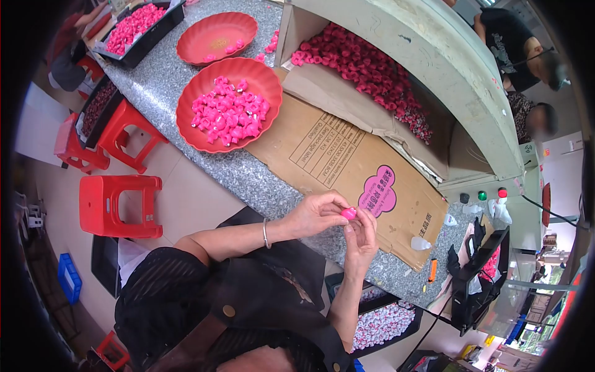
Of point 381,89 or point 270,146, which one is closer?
point 270,146

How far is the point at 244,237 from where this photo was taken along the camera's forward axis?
1.068 ft

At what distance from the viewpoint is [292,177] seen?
41.1cm

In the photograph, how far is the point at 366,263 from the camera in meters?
0.32

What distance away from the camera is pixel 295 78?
16.67 inches

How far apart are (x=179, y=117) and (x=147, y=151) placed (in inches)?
37.72

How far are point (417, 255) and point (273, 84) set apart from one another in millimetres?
583

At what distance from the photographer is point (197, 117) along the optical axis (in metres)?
0.37

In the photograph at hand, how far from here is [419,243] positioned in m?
0.41

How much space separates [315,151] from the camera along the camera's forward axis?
42.5 cm

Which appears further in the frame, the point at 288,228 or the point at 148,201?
the point at 148,201

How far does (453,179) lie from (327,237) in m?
0.38

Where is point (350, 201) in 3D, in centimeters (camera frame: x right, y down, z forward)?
(10.3, 3.8, 42.9)

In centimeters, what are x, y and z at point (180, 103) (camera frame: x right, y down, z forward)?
(-29.3, -18.9, 34.5)

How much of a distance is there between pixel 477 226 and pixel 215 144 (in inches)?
36.25

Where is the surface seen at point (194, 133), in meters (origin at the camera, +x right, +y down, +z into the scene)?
(-0.252, -0.115, 0.367)

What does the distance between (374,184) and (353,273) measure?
8.75 inches

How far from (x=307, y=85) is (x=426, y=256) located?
0.57m

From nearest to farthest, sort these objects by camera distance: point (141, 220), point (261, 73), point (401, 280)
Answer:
point (261, 73), point (401, 280), point (141, 220)

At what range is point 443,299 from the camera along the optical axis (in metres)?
0.45

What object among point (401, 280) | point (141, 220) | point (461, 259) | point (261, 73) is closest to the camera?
point (261, 73)

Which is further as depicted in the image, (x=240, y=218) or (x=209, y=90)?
(x=240, y=218)

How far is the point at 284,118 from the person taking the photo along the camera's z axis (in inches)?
16.57
